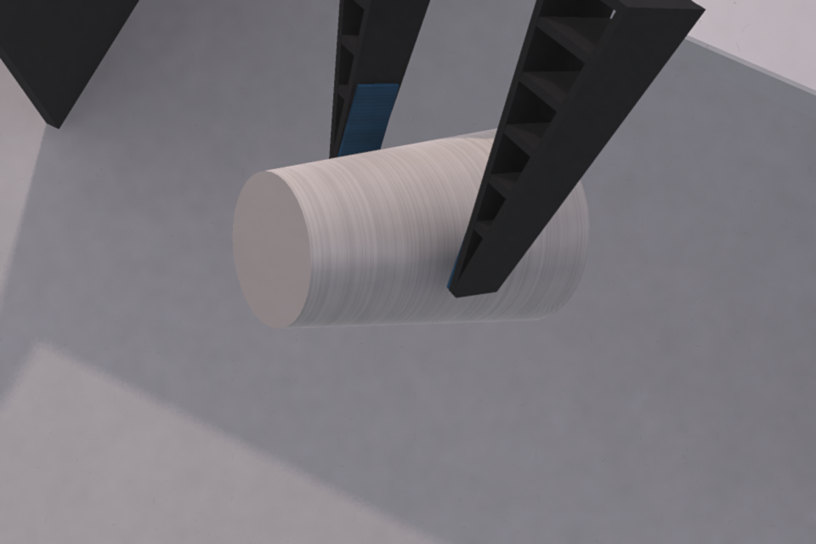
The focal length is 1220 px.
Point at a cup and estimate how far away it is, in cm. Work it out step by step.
Pixel: (390, 241)
Edge pixels: (408, 145), (414, 324)
Size in pixels = √((414 - 408)² + (324 - 145)²) = 179 px
Real size ≈ 5.9 cm
Depth = focal length × real size / size in pixels = 1220 × 5.9 / 179 = 40.2 cm
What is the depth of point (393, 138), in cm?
165.9
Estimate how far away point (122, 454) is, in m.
1.537
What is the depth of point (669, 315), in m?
1.588
